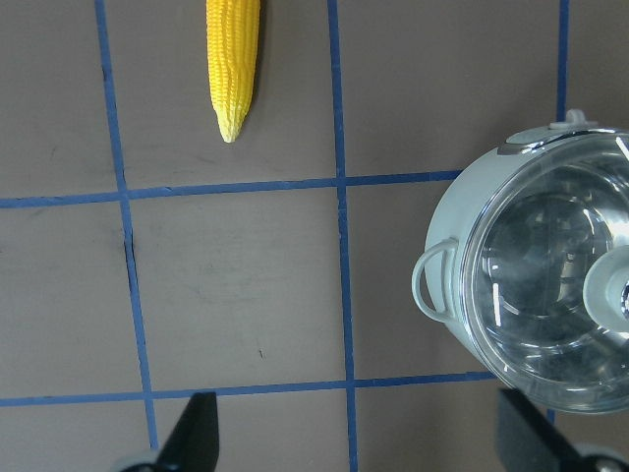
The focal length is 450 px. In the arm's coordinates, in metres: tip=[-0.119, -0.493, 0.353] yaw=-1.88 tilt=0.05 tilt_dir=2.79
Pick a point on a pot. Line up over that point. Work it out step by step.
Pot: pixel (525, 260)
Where the gripper would land: (328, 241)
Gap right in the image ≈ 0.202 m
Gap up in the image ≈ -0.013 m
Image right, in the arm's axes = (cos(yaw), sin(yaw)) = (cos(-1.88), sin(-1.88)) = (-0.304, -0.953)
Image up, in the arm's axes = (-sin(yaw), cos(yaw)) = (0.953, -0.304)
Move = gap right × image right + gap up × image up = 0.202 × (-0.304, -0.953) + (-0.013) × (0.953, -0.304) = (-0.074, -0.189) m
Goal = tip + move = (-0.119, -0.493) + (-0.074, -0.189) = (-0.193, -0.682) m
Length of the move = √((-0.074)² + (-0.189)²) = 0.203 m
Lined up before moving (within 0.02 m)? 0.203 ≥ 0.02, so no
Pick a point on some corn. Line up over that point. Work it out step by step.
Corn: pixel (232, 19)
Where the gripper would land: (328, 241)
Gap right in the image ≈ -0.092 m
Gap up in the image ≈ 0.222 m
Image right, in the arm's axes = (cos(yaw), sin(yaw)) = (cos(-1.88), sin(-1.88)) = (-0.304, -0.953)
Image up, in the arm's axes = (-sin(yaw), cos(yaw)) = (0.953, -0.304)
Move = gap right × image right + gap up × image up = -0.092 × (-0.304, -0.953) + 0.222 × (0.953, -0.304) = (0.240, 0.020) m
Goal = tip + move = (-0.119, -0.493) + (0.240, 0.020) = (0.121, -0.473) m
Length of the move = √(0.240² + 0.020²) = 0.241 m
Lined up before moving (within 0.02 m)? 0.241 ≥ 0.02, so no
